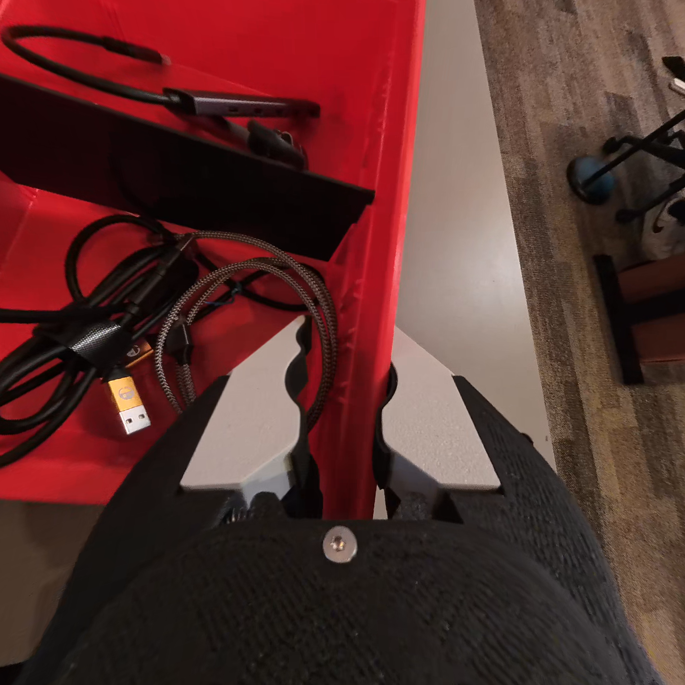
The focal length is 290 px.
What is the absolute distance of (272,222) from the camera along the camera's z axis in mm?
166

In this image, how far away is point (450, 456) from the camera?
0.226ft

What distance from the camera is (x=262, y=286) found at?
0.643 feet

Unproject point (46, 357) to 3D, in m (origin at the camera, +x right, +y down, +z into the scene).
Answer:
(-0.121, 0.006, 0.119)

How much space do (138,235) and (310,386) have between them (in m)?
0.144

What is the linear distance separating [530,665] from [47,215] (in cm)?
27.1

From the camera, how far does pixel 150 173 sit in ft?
0.466

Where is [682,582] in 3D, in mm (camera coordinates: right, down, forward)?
(1239, 875, 1052)

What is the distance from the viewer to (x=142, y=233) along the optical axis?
0.183 metres

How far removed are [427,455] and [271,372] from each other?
0.179 ft

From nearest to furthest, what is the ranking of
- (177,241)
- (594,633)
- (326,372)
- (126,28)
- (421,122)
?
(594,633)
(326,372)
(177,241)
(126,28)
(421,122)

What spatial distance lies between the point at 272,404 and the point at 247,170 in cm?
10.8

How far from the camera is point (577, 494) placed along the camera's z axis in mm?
1032

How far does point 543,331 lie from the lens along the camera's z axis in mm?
1145

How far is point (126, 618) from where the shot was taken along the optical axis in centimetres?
4.2

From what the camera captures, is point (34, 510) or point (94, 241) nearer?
point (34, 510)

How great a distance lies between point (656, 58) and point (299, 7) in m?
2.828

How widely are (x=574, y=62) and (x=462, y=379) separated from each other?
2380 millimetres

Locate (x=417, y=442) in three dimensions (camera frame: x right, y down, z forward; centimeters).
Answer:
(1.9, 2.5, 7.2)

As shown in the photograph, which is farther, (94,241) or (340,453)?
(94,241)

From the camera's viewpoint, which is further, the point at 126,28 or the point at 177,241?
the point at 126,28

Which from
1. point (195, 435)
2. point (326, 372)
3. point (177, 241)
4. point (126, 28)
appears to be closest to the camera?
point (195, 435)

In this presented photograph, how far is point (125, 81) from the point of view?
0.201m
